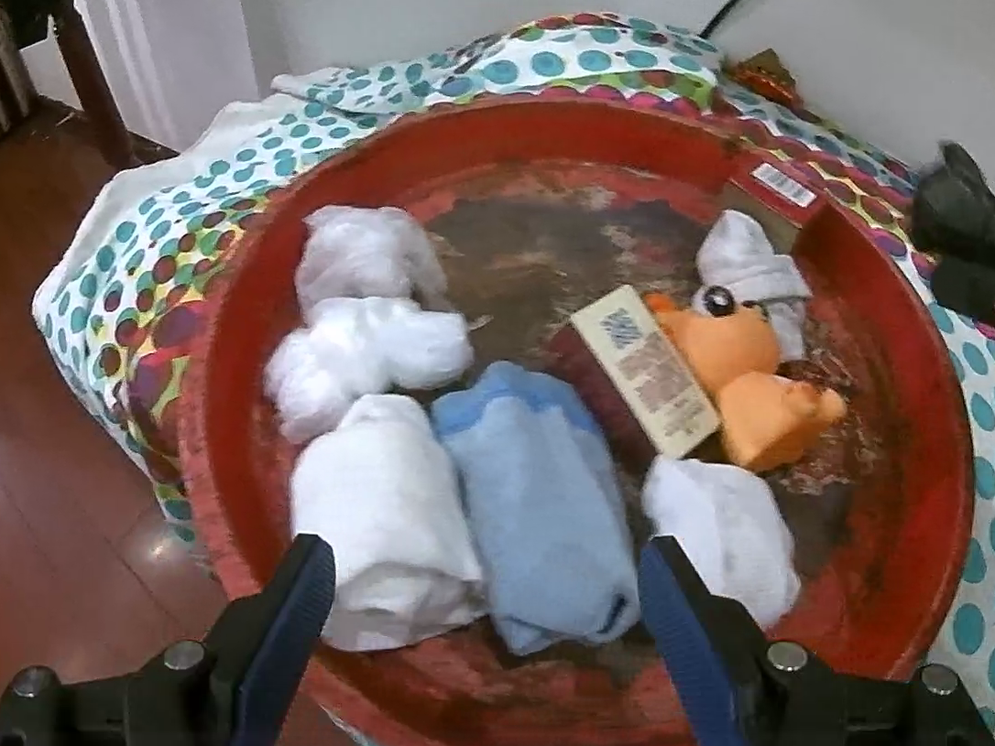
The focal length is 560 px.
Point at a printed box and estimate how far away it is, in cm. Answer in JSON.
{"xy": [646, 368], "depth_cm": 18.5}
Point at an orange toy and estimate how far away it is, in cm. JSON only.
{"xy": [751, 380], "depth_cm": 18.2}
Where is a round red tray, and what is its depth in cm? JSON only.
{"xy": [942, 491], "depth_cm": 17.1}
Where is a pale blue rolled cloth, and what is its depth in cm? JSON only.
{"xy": [540, 491], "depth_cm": 15.6}
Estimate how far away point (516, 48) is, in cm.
36.2
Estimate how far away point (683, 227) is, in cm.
28.0
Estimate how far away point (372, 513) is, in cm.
13.8
